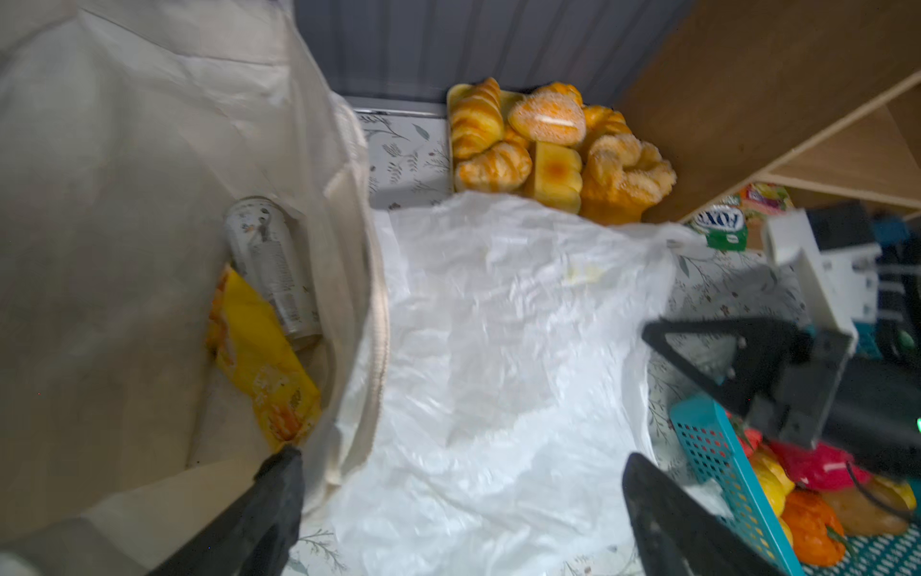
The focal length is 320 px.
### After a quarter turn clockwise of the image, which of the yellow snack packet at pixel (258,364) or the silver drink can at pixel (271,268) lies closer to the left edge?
the yellow snack packet

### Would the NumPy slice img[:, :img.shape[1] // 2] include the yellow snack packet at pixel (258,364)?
yes

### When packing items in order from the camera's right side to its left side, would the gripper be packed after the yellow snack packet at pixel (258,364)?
no

